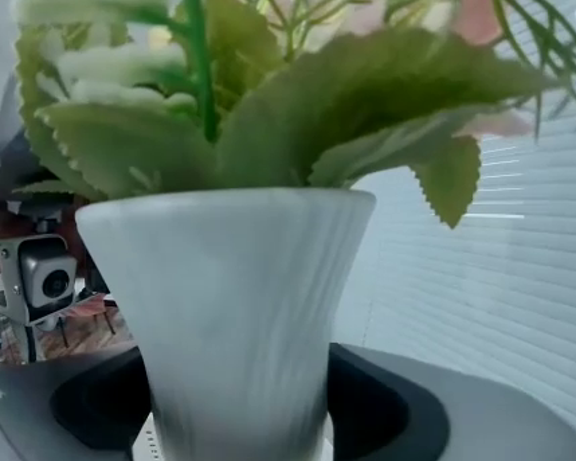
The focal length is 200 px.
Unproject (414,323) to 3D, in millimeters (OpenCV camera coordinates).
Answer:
(286, 195, 402)

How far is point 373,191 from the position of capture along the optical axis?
1.754 feet

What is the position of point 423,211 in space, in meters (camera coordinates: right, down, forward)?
(0.289, -0.043, 0.410)

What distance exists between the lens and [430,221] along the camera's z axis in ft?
1.297

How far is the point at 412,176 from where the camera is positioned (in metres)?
0.433

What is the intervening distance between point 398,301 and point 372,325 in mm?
106

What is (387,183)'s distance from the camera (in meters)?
0.496

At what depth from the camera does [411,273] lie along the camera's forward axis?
0.427 metres

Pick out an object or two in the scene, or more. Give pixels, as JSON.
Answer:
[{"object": "white ribbed vase", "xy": [235, 339]}]

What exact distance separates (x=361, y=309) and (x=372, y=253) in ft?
0.524

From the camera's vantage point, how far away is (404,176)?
45.1 centimetres

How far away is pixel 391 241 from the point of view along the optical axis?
48.2cm

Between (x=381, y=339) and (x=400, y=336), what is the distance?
0.195ft

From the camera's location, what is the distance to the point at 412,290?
41.8 centimetres
